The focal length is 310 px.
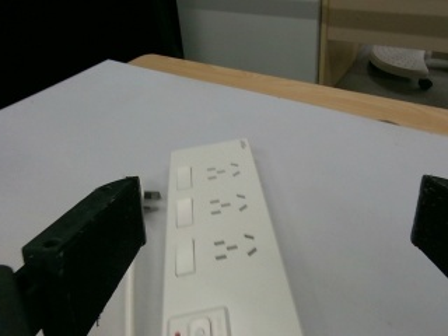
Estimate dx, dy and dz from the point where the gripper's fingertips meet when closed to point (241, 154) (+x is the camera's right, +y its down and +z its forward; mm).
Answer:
(-1, -20, 200)

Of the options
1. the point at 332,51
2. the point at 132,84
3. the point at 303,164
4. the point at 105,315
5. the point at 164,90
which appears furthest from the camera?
the point at 332,51

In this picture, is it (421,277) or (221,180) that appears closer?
(421,277)

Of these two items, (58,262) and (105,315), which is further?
(105,315)

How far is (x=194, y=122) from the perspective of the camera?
41.8 cm

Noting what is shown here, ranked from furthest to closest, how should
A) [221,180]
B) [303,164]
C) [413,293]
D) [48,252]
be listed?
[303,164], [221,180], [413,293], [48,252]

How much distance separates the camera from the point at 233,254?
0.224 meters

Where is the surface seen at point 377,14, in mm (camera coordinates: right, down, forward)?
(641, -642, 1211)

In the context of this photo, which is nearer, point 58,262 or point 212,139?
point 58,262

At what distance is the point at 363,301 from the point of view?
205mm

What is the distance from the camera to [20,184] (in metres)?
0.370

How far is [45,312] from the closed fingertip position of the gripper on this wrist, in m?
0.076

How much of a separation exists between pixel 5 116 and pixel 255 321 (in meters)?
0.522

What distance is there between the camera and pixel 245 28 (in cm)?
153.1

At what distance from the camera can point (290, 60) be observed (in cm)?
150.9

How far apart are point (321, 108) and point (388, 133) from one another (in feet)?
0.310

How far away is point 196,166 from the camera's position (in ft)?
1.006

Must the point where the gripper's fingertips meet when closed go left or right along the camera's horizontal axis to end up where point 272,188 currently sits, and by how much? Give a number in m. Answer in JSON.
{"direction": "right", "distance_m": 0.030}

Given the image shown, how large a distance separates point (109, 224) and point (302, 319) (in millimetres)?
175

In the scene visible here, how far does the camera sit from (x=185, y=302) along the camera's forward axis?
7.97 inches

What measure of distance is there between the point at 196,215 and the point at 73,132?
10.95 inches

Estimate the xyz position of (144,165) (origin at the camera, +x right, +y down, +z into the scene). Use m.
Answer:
(-0.090, -0.002, 0.361)

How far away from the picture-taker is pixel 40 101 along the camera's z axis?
0.540 metres

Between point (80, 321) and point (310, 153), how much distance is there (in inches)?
11.78

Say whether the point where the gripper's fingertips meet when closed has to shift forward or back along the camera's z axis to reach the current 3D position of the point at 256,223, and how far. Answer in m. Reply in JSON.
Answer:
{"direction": "forward", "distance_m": 0.130}

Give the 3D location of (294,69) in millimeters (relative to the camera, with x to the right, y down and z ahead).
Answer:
(363, -504, 1524)

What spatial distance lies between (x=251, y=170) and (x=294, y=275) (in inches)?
4.12
